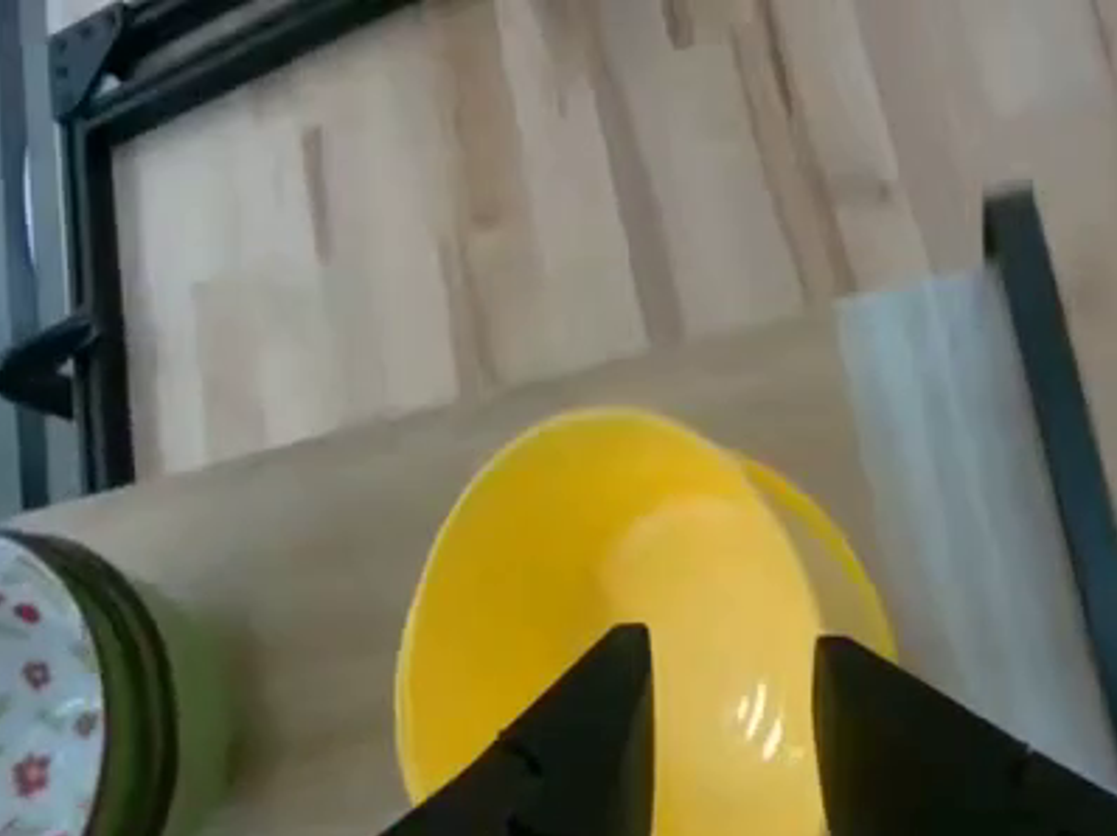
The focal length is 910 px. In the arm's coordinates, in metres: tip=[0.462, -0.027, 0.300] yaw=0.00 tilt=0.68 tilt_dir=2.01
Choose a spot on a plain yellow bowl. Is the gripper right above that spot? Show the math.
Plain yellow bowl: at (616, 528)
Going straight down, the gripper lands at: (916, 726)
Gap right in the image: about -0.061 m
Gap up in the image: about 0.048 m
Image right, in the arm's axes = (cos(yaw), sin(yaw)) = (cos(0.00), sin(0.00)) = (1.000, 0.000)
Image up, in the arm's axes = (-sin(yaw), cos(yaw)) = (0.000, 1.000)
Move = gap right * image right + gap up * image up = -0.061 * (1.000, 0.000) + 0.048 * (0.000, 1.000) = (-0.061, 0.048) m
New position = tip + move = (0.462, -0.027) + (-0.061, 0.048) = (0.401, 0.021) m
Length of the move = sqrt((-0.061)^2 + 0.048^2) = 0.078 m
Lined up (within 0.02 m)? 0.078 >= 0.02, so no
